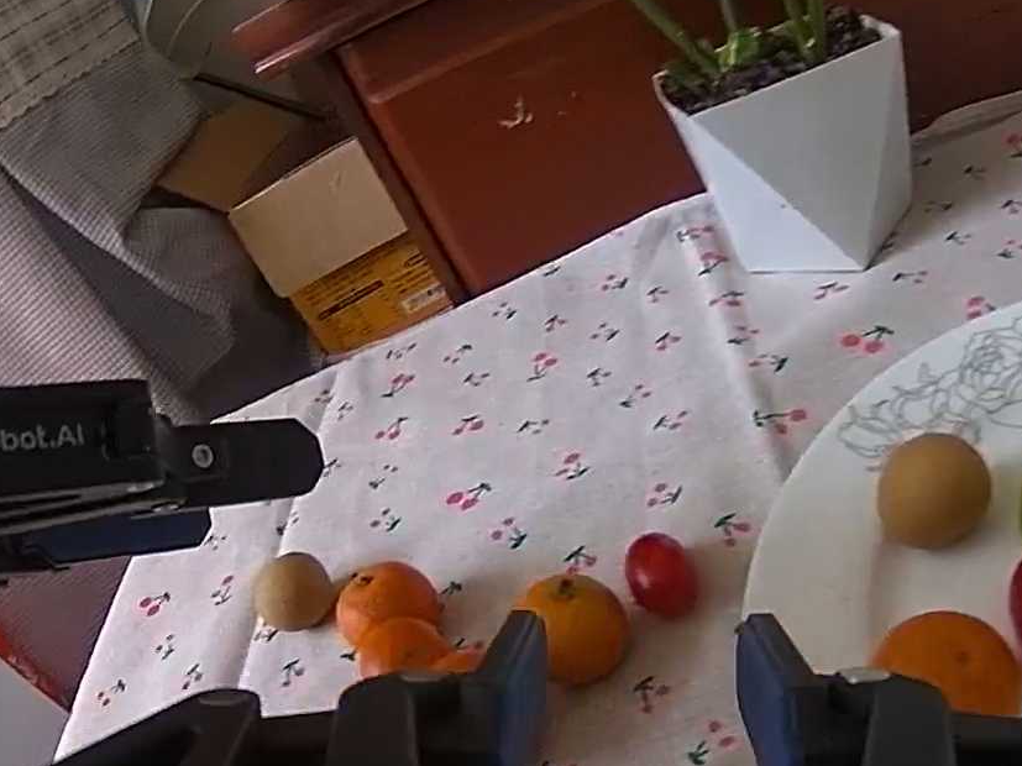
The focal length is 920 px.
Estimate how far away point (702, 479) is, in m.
0.29
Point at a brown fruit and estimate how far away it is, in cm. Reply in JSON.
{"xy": [937, 482], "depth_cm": 21.3}
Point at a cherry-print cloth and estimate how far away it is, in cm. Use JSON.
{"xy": [634, 387], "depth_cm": 34.5}
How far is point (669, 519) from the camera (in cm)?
28.0
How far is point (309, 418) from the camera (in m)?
0.43
